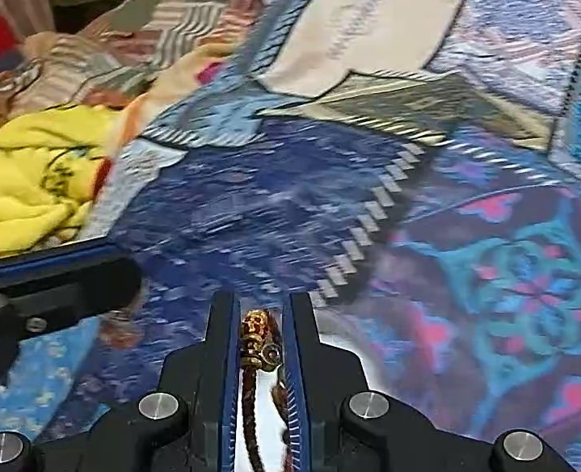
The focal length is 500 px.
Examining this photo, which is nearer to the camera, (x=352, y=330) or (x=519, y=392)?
(x=519, y=392)

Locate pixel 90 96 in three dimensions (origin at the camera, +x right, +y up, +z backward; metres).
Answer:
(-0.347, 0.239, -0.794)

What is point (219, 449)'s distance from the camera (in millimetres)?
75

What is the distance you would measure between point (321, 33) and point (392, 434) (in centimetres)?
55.8

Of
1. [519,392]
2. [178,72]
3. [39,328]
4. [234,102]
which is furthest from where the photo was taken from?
[178,72]

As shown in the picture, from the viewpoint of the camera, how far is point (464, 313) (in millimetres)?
266

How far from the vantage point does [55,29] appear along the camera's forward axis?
1.644 meters

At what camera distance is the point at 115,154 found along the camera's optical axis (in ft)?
1.646

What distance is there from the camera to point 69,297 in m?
0.129

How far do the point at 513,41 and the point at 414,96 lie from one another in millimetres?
202

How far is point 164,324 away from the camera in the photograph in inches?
11.28

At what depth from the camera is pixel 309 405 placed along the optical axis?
83mm

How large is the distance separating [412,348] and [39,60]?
974 millimetres

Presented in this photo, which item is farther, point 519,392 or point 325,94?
point 325,94

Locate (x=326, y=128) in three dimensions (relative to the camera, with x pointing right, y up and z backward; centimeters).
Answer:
(2.7, 7.9, -36.4)

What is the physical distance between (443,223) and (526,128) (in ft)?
0.557

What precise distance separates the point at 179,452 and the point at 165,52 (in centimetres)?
97.4

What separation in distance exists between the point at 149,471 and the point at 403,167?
0.931ft

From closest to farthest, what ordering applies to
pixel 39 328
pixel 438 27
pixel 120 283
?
pixel 39 328
pixel 120 283
pixel 438 27

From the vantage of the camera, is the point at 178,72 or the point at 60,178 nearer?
the point at 60,178

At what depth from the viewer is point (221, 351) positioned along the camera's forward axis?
96 millimetres

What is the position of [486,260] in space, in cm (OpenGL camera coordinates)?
(11.4, -1.6, -27.5)

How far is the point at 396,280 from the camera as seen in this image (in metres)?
0.287
